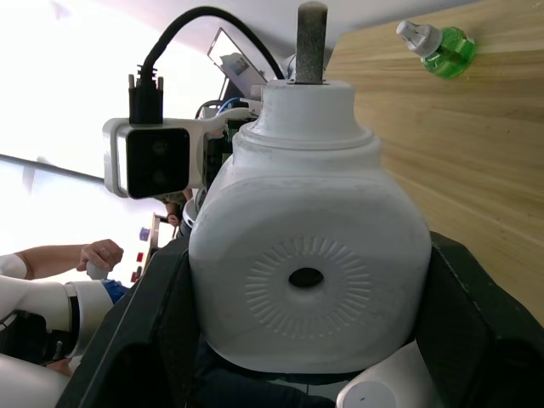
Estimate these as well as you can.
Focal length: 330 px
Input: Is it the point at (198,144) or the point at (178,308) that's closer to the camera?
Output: the point at (178,308)
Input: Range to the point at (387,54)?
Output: 0.454 m
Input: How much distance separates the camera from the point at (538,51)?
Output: 0.262 m
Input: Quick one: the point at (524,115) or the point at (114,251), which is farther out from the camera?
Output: the point at (114,251)
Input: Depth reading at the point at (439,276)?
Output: 0.075 m
